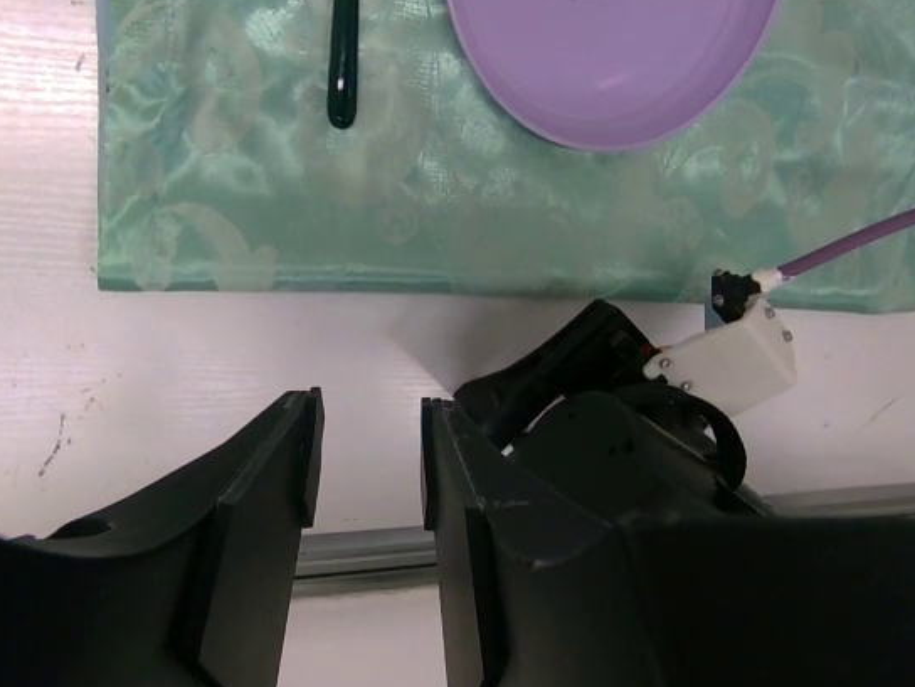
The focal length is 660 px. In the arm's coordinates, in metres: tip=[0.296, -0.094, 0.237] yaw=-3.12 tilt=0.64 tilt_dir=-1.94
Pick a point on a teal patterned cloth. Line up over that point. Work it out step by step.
Teal patterned cloth: at (231, 191)
Going straight down, the gripper lands at: (270, 250)
Offset right in the image ~ -0.018 m
Offset up in the image ~ 0.031 m
Image right, in the arm's axes = (cos(yaw), sin(yaw)) = (cos(-3.12), sin(-3.12)) = (-1.000, -0.022)
Image up, in the arm's axes = (-sin(yaw), cos(yaw)) = (0.022, -1.000)
Move = offset right * image right + offset up * image up = -0.018 * (-1.000, -0.022) + 0.031 * (0.022, -1.000) = (0.019, -0.031) m
Target = tip + move = (0.296, -0.094) + (0.019, -0.031) = (0.315, -0.125) m
Distance to move = sqrt(0.019**2 + (-0.031)**2) = 0.036 m
Lined up already (within 0.02 m)? 0.036 >= 0.02, so no
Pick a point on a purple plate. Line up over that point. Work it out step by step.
Purple plate: at (604, 34)
Going straight down, the gripper lands at: (270, 250)
Offset right in the image ~ 0.187 m
Offset up in the image ~ 0.114 m
Image right, in the arm's axes = (cos(yaw), sin(yaw)) = (cos(-3.12), sin(-3.12)) = (-1.000, -0.022)
Image up, in the arm's axes = (-sin(yaw), cos(yaw)) = (0.022, -1.000)
Move = offset right * image right + offset up * image up = 0.187 * (-1.000, -0.022) + 0.114 * (0.022, -1.000) = (-0.184, -0.118) m
Target = tip + move = (0.296, -0.094) + (-0.184, -0.118) = (0.112, -0.212) m
Distance to move = sqrt((-0.184)**2 + (-0.118)**2) = 0.219 m
Lined up already (within 0.02 m)? 0.219 >= 0.02, so no
